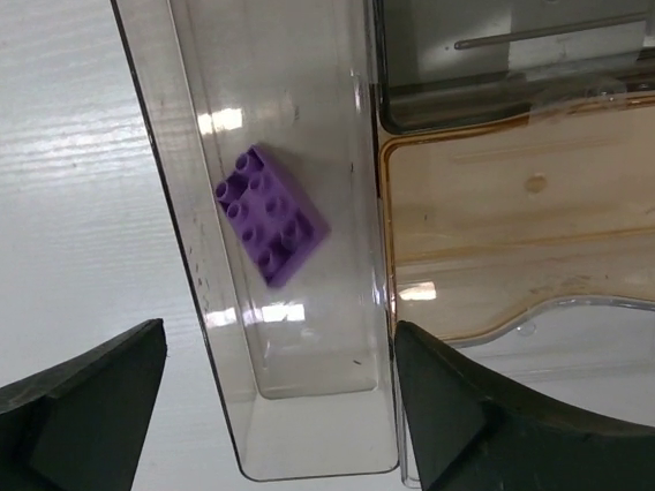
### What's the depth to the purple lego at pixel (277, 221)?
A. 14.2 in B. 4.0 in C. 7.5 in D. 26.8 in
C.

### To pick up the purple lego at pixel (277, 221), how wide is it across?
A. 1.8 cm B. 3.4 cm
B.

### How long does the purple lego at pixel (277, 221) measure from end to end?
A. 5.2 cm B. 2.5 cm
A.

